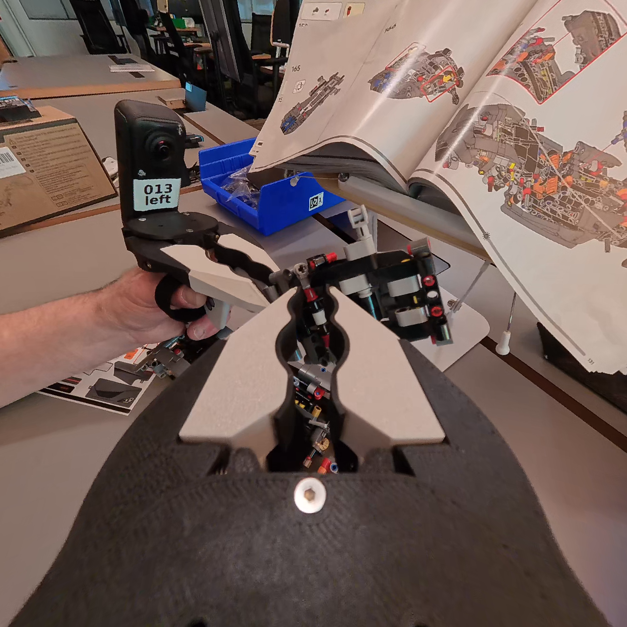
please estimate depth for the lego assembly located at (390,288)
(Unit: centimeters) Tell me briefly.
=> 14 cm.
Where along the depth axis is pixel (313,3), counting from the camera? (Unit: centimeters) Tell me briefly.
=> Roughly 32 cm.
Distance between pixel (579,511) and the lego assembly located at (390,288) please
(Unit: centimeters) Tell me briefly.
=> About 30 cm apart.
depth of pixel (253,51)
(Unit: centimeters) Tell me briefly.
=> I'd estimate 315 cm.
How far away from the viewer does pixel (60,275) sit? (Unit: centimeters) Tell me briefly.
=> Its depth is about 43 cm.
